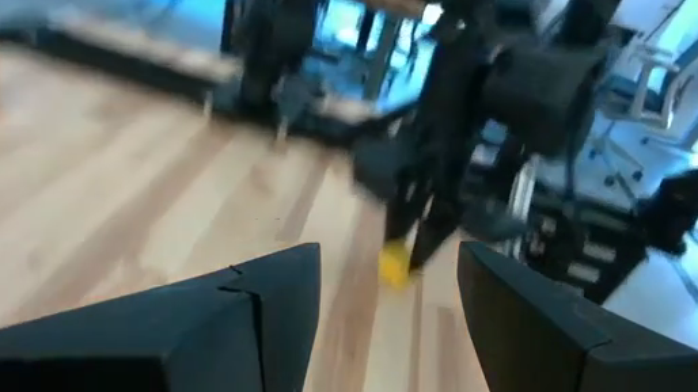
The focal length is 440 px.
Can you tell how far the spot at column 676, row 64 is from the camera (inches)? 105 inches
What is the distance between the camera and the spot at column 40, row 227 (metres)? 0.38 metres
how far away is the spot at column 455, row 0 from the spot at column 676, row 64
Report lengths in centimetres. 314 centimetres
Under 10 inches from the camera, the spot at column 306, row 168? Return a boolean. false
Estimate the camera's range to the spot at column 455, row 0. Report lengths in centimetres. 32 centimetres
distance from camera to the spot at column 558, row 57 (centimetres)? 29 centimetres
